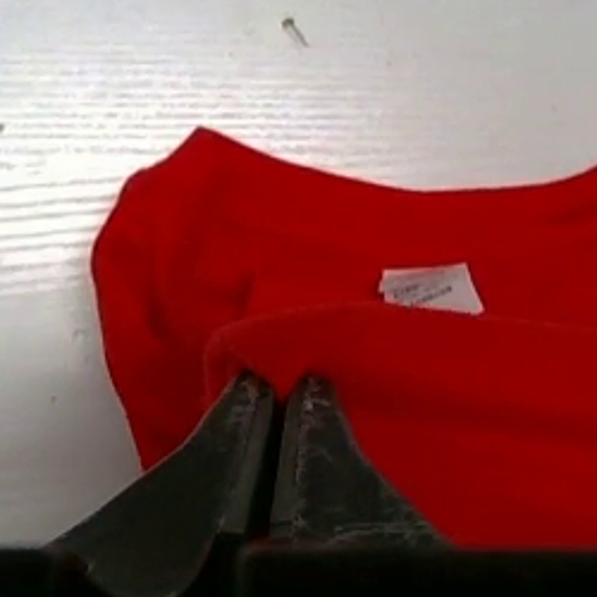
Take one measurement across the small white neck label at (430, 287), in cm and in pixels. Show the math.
Real size ≈ 3.0 cm
Edge pixels: (378, 287), (474, 287)
Size in the image = 474 - 378 = 96 px
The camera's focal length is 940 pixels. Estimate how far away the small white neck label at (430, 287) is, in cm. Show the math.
Distance from the camera = focal length · real size / size in the image = 940 · 3.0 / 96 = 29.4 cm
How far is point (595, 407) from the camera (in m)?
0.16
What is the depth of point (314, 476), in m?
0.10
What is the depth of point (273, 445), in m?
0.12
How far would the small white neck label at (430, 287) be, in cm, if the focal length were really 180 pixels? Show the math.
Distance from the camera = focal length · real size / size in the image = 180 · 3.0 / 96 = 5.6 cm
